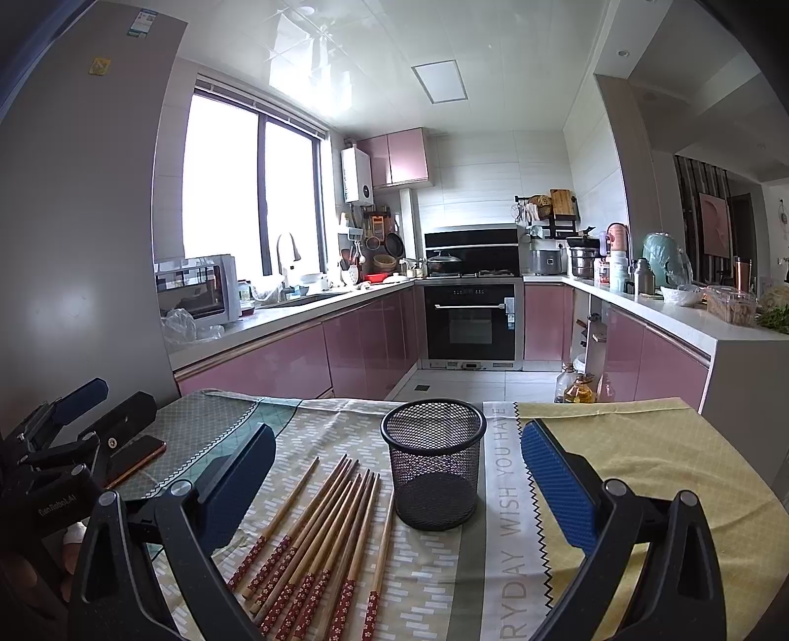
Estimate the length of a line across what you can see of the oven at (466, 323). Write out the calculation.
Physical size ≈ 81.8 cm
Edge pixels: (425, 323), (522, 324)
Apparent size = √((522 - 425)² + (324 - 323)²) = 97 px
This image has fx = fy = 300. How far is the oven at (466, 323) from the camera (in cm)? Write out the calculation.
Distance from the camera = focal length · physical size / apparent size = 300 · 81.8 / 97 = 253.0 cm
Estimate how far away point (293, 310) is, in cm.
116.8
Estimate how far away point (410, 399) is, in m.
2.122
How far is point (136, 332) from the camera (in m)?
0.441
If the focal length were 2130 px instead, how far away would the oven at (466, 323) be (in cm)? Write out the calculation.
Distance from the camera = focal length · physical size / apparent size = 2130 · 81.8 / 97 = 1796.2 cm
